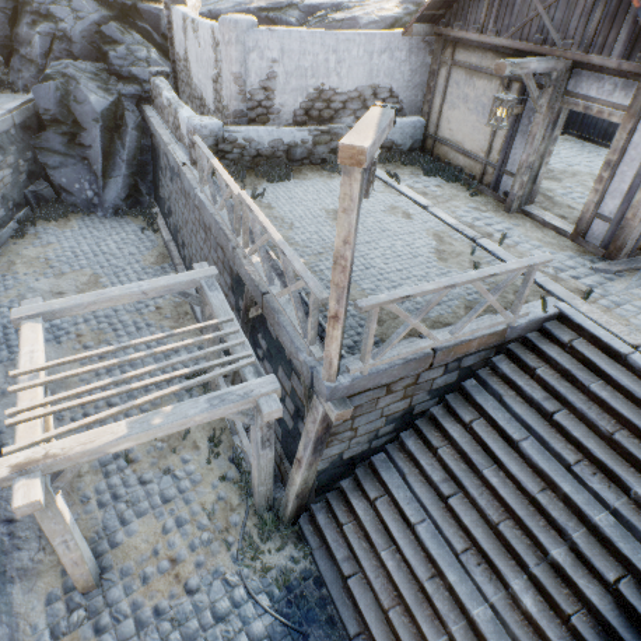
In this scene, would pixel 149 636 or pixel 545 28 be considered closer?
pixel 149 636

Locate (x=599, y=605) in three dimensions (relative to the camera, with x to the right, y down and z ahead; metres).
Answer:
(3.04, 3.10, 5.54)

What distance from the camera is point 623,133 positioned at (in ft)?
24.6

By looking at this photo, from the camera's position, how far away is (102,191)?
588 inches

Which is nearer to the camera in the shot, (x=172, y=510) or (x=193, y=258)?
(x=172, y=510)

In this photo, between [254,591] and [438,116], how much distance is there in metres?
10.6

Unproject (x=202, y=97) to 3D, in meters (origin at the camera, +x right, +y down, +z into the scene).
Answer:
(-3.44, -6.48, 12.16)

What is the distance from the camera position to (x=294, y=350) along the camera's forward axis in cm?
623

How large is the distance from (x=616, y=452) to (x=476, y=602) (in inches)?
101

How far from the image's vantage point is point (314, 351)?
5.80 m

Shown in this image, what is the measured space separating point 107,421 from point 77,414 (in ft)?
2.16

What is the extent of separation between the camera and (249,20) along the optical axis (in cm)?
914

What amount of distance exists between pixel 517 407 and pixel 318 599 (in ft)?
13.1

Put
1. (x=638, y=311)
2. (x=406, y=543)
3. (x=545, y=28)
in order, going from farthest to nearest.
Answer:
(x=545, y=28) → (x=638, y=311) → (x=406, y=543)

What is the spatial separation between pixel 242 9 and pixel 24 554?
18.4m

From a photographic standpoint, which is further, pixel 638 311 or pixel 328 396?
pixel 638 311

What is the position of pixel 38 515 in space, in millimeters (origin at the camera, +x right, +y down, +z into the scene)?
(-3319, 2263, 5230)

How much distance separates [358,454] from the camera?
7272 millimetres

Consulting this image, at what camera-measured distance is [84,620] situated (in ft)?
21.1

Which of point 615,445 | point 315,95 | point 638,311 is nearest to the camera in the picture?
point 615,445

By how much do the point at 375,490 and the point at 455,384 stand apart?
2.06 metres

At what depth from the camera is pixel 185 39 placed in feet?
40.4

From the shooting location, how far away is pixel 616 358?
6628 mm
